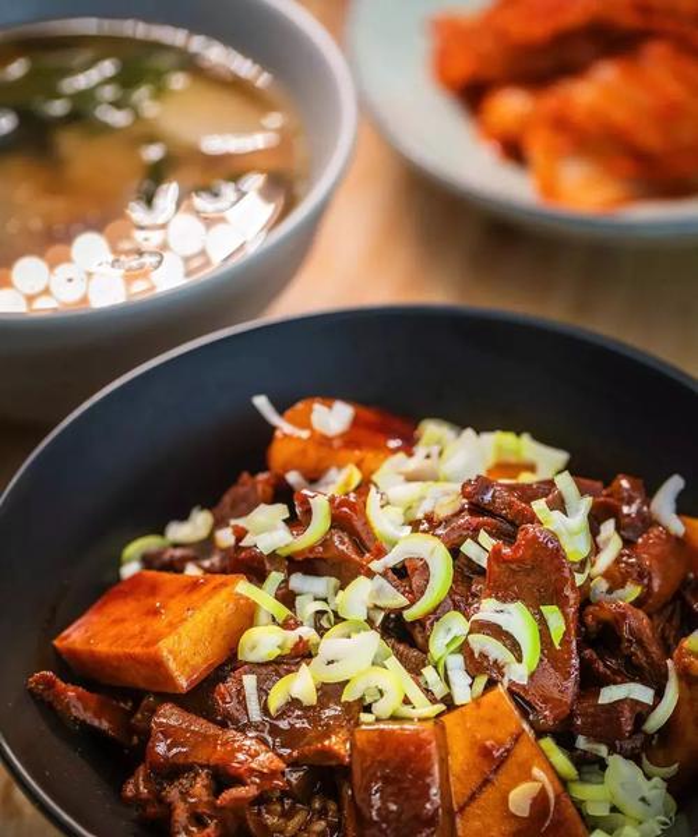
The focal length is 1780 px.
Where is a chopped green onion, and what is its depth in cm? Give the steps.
Location: (570, 521)
Endpoints: (557, 474), (580, 560)
Span in pixels = sqrt((580 - 557)^2 + (560 - 474)^2) = 89 px
Physical span: about 2.0 cm
Distance from the camera = focal length * physical span / span in pixels = 1780 * 2.0 / 89 = 40.0 cm
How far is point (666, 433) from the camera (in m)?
0.443
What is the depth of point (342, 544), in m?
0.408
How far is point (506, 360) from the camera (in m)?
0.465
